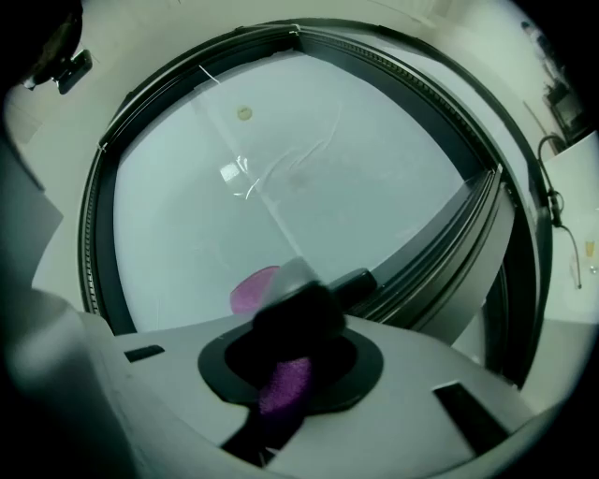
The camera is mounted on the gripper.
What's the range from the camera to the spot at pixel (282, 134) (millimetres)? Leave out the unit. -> 211
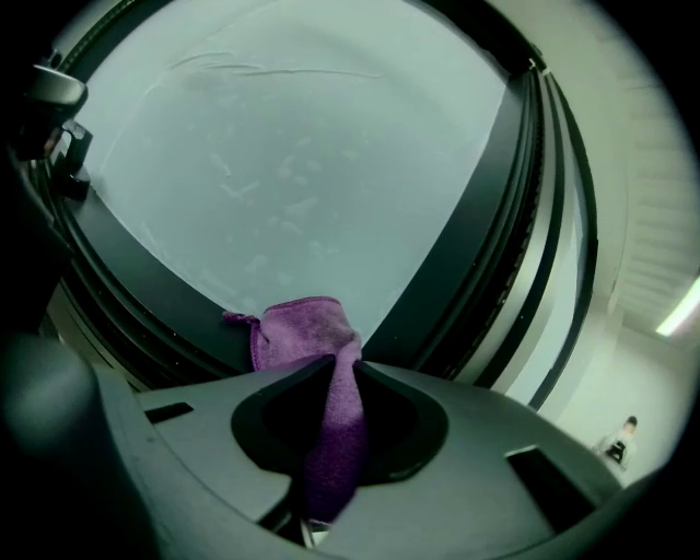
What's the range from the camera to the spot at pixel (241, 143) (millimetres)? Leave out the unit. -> 97
